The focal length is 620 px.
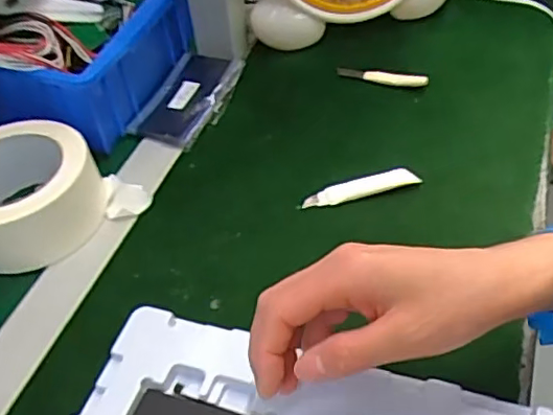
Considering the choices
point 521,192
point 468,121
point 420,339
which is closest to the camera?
point 420,339

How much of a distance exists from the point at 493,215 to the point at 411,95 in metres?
0.15

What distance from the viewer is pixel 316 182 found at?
491mm

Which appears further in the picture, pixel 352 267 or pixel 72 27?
pixel 72 27

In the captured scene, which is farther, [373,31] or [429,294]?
[373,31]

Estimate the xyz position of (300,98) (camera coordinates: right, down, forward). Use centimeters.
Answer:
(2.2, -10.0, 57.0)

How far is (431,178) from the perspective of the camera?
0.50 m

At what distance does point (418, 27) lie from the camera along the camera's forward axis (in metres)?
0.65

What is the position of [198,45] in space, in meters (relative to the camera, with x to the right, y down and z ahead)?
(-0.073, -0.153, 0.593)

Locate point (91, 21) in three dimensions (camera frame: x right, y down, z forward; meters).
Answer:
(-0.155, -0.157, 0.536)

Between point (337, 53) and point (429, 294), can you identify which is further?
point (337, 53)

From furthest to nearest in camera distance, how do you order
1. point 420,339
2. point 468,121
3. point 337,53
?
point 337,53, point 468,121, point 420,339

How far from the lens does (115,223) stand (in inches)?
19.03

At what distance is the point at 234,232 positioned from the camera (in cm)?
47.1

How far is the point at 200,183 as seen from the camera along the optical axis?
0.51m

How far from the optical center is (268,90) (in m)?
0.58

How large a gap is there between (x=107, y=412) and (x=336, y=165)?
25.0 centimetres

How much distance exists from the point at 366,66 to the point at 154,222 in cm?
25.4

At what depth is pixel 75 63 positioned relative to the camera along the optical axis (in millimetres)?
519

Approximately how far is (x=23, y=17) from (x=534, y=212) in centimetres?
44.2

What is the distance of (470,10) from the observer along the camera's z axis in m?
0.66

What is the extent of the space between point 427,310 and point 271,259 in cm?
17.4

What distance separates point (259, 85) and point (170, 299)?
0.773 ft
